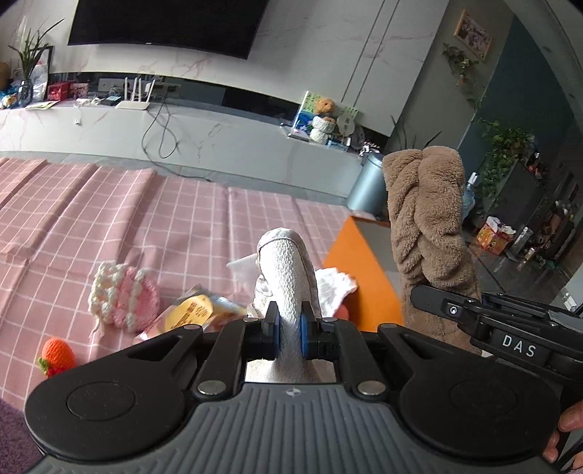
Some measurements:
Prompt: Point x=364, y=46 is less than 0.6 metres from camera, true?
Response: no

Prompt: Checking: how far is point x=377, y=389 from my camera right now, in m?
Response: 0.057

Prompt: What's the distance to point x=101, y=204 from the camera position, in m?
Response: 0.438

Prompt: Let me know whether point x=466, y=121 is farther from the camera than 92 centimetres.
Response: yes

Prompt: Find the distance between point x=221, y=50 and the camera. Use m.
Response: 1.244

